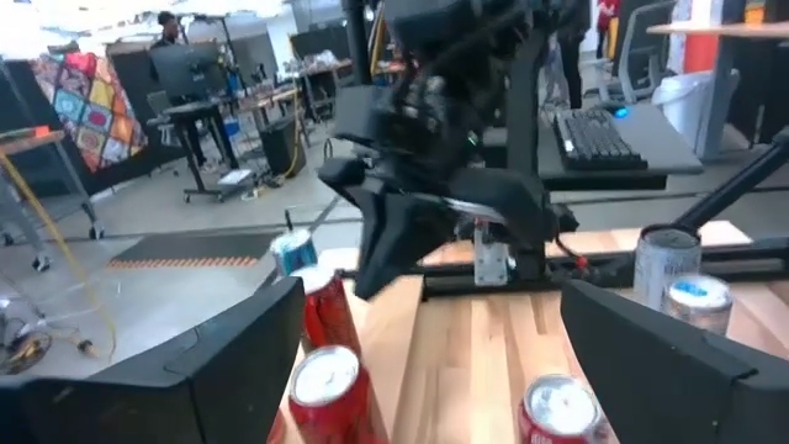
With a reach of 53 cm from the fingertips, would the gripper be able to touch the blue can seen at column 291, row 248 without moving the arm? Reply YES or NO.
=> YES.
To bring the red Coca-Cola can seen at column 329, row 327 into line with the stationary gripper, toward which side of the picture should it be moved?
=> Right.
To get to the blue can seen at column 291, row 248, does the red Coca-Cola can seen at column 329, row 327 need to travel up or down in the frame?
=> Up.
